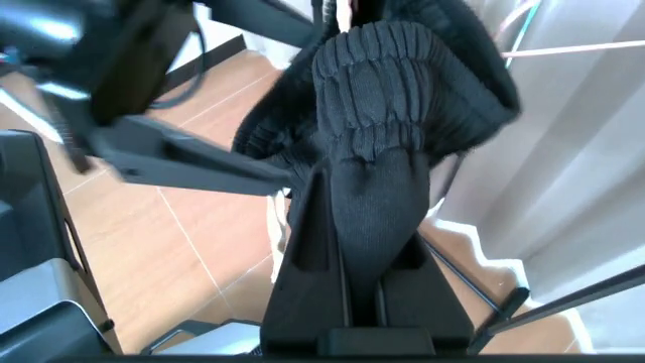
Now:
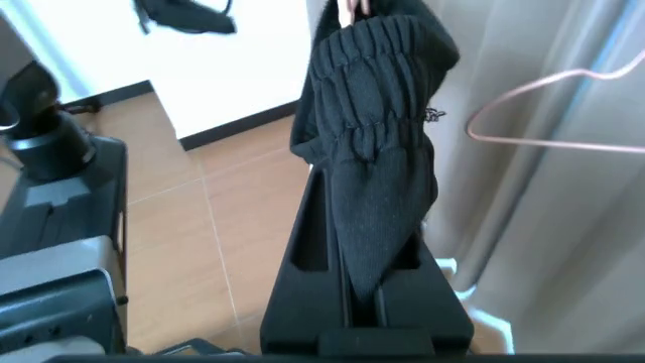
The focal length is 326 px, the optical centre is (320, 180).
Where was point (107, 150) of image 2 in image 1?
[14, 147]
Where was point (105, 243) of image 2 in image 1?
[60, 267]
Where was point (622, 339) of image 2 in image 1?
[573, 218]
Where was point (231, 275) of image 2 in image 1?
[200, 247]
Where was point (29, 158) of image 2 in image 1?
out of view
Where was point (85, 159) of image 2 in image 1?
out of view
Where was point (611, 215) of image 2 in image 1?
[569, 110]
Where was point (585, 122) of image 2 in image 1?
[549, 20]
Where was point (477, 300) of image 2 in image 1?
[444, 213]
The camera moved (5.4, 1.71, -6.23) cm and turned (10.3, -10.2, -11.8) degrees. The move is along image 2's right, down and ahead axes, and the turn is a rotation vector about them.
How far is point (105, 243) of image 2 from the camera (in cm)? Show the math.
Match in image 1: (60, 267)
Lens distortion: small
Corrected for the turn = (60, 267) rotated by (-10.3, 10.2, 11.8) degrees = (118, 271)
Disparity in y = 271 - 243 = 28 px
Pixels from centre = 271 - 180 = 91 px
Depth = (focal length * move down - pixels from centre * move ahead) / disparity = (326 * 1.71 - 91 * (-6.23)) / 28 = (557.46 - (-566.93)) / 28 = 1124.39 / 28 = 40.2 cm
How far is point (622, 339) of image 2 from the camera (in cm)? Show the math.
Match in image 1: (573, 218)
Lens distortion: small
Corrected for the turn = (573, 218) rotated by (-10.3, 10.2, 11.8) degrees = (678, 364)
Disparity in x = 678 - 622 = 56 px
Pixels from centre = 678 - 320 = 358 px
Depth = (focal length * move right - pixels from centre * move ahead) / disparity = (326 * 5.4 - 358 * (-6.23)) / 56 = (1760.4 - (-2230.34)) / 56 = 3990.74 / 56 = 71.3 cm
